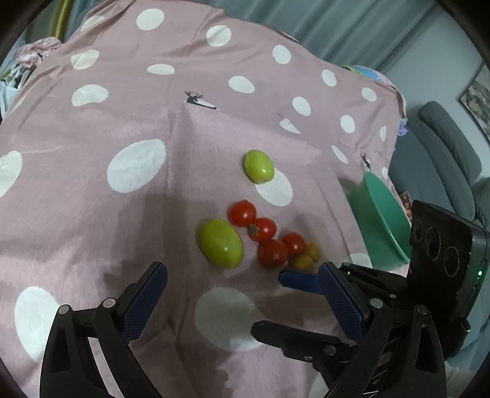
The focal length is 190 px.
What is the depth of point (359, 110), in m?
0.532
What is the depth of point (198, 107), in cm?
23.6
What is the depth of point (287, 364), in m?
0.116
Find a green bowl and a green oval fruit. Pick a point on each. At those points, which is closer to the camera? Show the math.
Green bowl: at (383, 223), depth ~ 21.8 cm
Green oval fruit: at (220, 242), depth ~ 15.5 cm
Comparison: 15.5 < 21.8
Answer: green oval fruit
